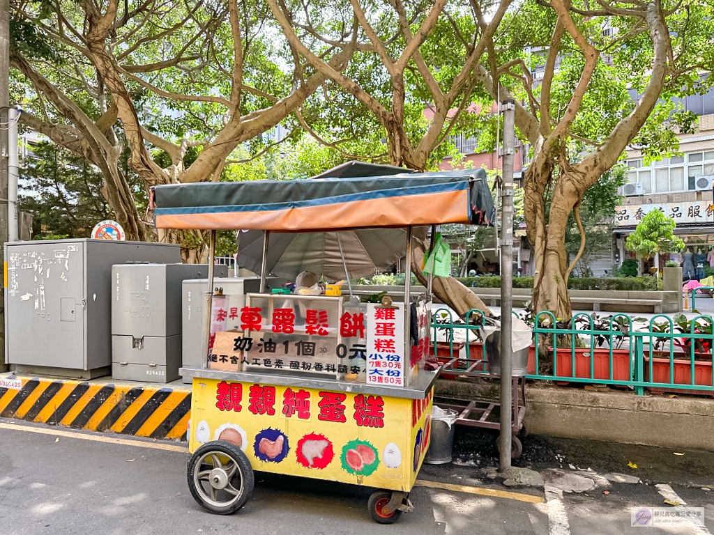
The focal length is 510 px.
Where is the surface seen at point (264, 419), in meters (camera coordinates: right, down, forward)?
(-0.68, 1.12, 3.77)

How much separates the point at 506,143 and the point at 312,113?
369 inches

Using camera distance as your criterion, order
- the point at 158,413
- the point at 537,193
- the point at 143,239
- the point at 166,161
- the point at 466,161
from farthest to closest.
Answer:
the point at 466,161, the point at 166,161, the point at 143,239, the point at 537,193, the point at 158,413

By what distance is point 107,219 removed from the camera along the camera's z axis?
17922mm

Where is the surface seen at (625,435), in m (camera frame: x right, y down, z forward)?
(2.72, 1.71, 5.18)

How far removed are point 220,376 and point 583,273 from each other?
21942 millimetres

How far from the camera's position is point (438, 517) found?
3.67 meters

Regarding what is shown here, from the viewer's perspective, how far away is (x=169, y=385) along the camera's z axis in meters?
5.43

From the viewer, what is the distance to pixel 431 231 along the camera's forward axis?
4633mm

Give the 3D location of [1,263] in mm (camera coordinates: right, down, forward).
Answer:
(-4454, -48, 6398)

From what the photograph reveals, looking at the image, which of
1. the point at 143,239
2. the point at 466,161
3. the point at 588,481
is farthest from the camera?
the point at 466,161

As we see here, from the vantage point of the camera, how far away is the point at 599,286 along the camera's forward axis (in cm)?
1909

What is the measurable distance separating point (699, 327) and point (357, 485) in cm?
391

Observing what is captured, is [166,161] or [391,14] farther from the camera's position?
[166,161]

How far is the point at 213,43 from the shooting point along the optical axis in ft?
37.5

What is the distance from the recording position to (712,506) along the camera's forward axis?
388 cm

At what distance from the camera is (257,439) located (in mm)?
3775

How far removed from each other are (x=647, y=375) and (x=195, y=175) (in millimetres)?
7774

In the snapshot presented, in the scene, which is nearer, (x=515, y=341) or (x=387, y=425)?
(x=387, y=425)

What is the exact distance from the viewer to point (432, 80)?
8.05 metres

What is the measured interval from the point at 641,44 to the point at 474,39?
3333mm

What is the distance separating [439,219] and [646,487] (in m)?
3.01
